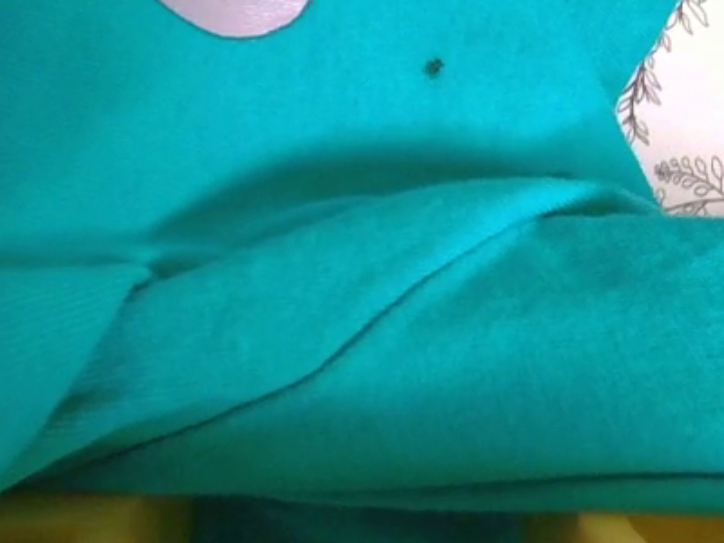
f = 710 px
### From this vantage point, how far off is pixel <62, 58>?
0.091 meters

### depth from camera for pixel <576, 475>
0.072 meters

### Guess how far pixel <420, 22> is from the lens.
0.108 meters

